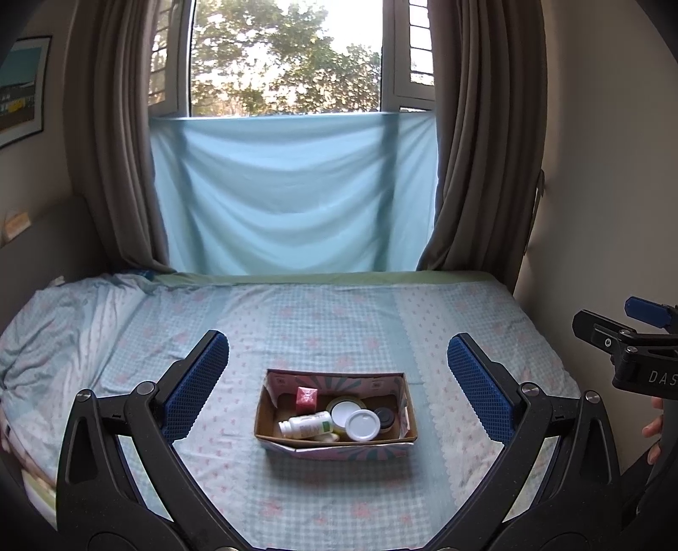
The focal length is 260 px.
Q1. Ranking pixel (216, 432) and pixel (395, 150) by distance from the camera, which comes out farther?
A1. pixel (395, 150)

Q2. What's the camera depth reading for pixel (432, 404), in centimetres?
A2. 55

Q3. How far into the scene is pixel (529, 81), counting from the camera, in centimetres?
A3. 64

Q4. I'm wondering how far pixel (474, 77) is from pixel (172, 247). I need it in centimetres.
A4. 154

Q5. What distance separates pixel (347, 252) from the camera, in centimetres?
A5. 123

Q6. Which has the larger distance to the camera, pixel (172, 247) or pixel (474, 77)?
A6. pixel (172, 247)

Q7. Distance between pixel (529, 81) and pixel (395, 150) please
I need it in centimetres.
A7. 68

